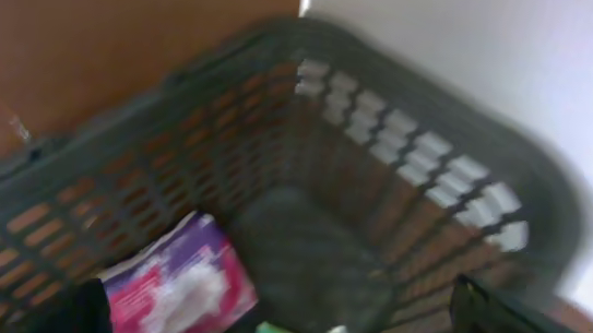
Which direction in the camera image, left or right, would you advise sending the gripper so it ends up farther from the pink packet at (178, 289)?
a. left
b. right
b.
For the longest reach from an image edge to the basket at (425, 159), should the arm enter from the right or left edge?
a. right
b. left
b.
